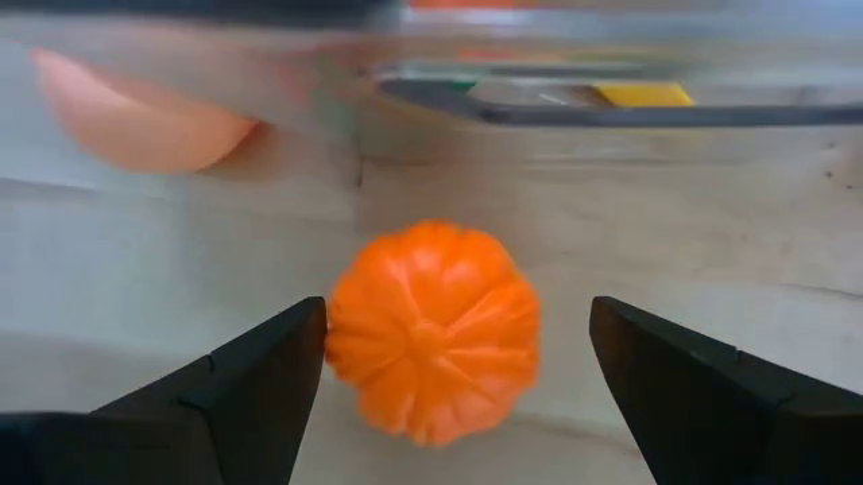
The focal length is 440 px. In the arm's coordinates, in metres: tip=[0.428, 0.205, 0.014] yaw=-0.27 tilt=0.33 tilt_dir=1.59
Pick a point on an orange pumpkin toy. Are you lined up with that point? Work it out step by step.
Orange pumpkin toy: at (432, 330)
Spot straight below the gripper: (472, 317)
Offset right in the image ≈ -0.008 m
Offset up in the image ≈ 0.000 m
Image right, in the arm's axes = (cos(yaw), sin(yaw)) = (cos(-0.27), sin(-0.27)) = (0.964, -0.267)
Image up, in the arm's axes = (-sin(yaw), cos(yaw)) = (0.267, 0.964)
Move = offset right × image right + offset up × image up = -0.008 × (0.964, -0.267) + 0.000 × (0.267, 0.964) = (-0.008, 0.002) m
Goal = tip + move = (0.428, 0.205) + (-0.008, 0.002) = (0.420, 0.207) m
Distance to move = √((-0.008)² + 0.002²) = 0.008 m
Lined up (within 0.02 m)? 0.008 < 0.02, so yes
